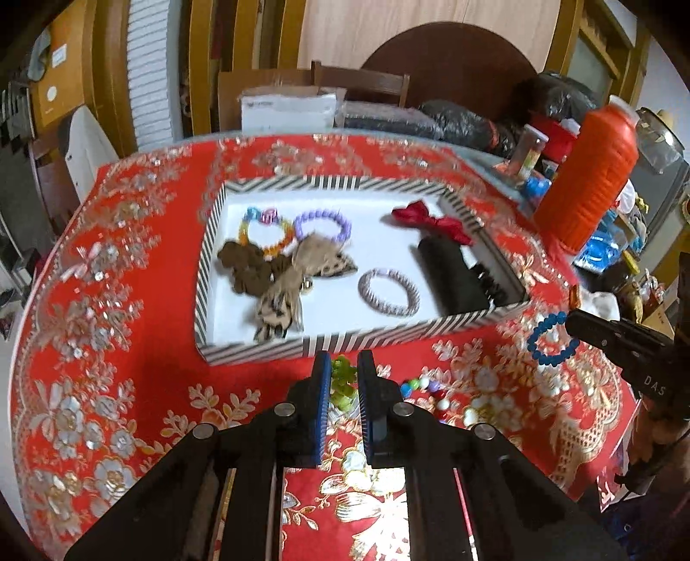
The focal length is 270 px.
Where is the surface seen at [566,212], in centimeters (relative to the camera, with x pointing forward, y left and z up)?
(32.8, -38.3, 13.4)

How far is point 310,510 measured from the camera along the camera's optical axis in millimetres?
134

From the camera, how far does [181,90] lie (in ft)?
2.413

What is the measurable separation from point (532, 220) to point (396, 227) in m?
0.307

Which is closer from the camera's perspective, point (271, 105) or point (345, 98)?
point (271, 105)

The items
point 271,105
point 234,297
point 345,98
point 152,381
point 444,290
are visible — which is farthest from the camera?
point 345,98

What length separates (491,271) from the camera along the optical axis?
302mm

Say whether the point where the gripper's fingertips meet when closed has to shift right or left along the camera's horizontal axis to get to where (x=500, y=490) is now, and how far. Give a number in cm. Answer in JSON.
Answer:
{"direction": "right", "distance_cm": 3.8}

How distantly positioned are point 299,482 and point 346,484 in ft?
0.110

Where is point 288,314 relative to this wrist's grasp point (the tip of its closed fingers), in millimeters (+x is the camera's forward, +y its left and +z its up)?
(72, 44, 15)

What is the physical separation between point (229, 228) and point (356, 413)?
243mm

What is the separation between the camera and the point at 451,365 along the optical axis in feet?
0.734

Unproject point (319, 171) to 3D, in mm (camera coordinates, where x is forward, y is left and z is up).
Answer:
(411, 43, 196)

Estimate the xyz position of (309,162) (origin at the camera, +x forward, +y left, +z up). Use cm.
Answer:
(43.1, 6.4, 22.7)

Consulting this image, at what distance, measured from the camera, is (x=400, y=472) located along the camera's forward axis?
15.9 cm

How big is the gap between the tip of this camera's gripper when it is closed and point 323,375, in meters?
0.031

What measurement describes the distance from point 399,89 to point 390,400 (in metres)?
1.116

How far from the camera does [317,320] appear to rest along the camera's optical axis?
0.758ft

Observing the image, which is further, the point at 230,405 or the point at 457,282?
the point at 457,282

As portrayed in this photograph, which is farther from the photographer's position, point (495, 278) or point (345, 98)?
point (345, 98)

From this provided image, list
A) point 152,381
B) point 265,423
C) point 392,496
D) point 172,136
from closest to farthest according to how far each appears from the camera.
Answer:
point 265,423 → point 392,496 → point 152,381 → point 172,136

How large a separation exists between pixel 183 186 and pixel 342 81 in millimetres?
751

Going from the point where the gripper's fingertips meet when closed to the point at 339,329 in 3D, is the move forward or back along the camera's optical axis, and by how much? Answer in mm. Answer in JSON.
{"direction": "forward", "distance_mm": 98}

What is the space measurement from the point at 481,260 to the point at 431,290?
0.105 metres

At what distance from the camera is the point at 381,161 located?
47.7 centimetres

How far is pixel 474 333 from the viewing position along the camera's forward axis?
250mm

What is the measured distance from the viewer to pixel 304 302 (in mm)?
241
